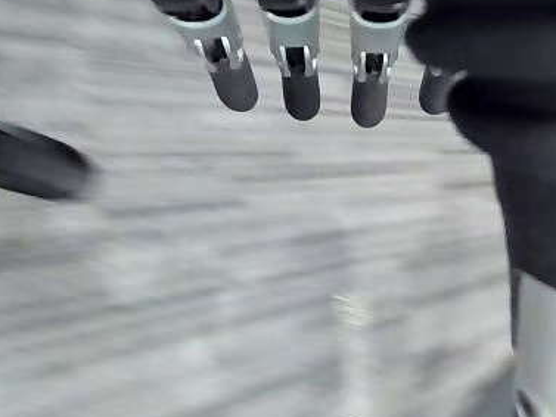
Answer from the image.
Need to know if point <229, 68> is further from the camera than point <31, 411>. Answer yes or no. no
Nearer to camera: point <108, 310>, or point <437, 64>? point <437, 64>
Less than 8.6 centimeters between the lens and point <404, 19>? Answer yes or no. no
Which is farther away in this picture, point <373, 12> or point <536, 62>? point <373, 12>
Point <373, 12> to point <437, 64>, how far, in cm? 7.3 centimeters
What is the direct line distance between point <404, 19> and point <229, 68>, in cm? 6.3 centimeters
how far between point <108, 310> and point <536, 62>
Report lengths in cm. 55.6 centimeters
